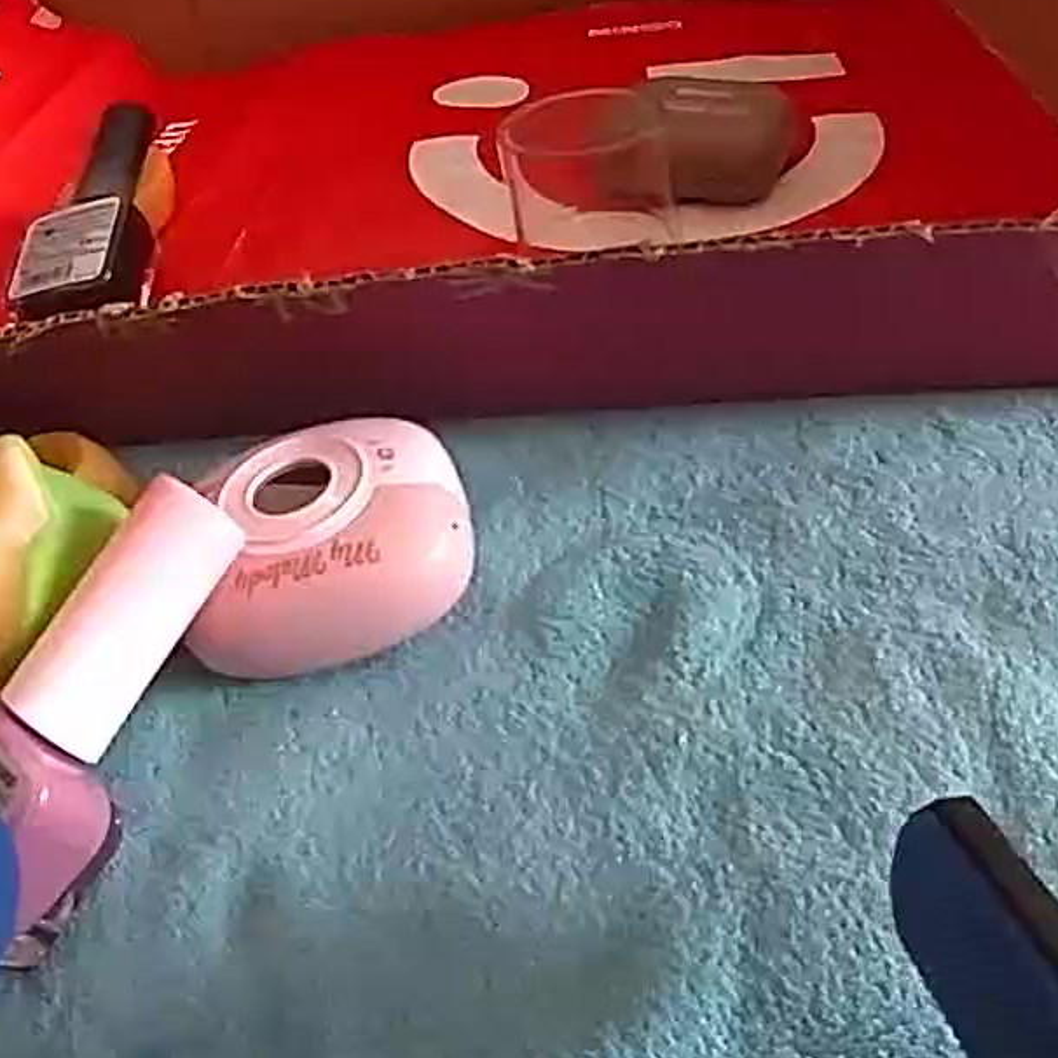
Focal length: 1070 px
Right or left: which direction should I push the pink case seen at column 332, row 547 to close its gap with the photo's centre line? right
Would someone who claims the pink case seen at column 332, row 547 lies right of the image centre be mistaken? yes
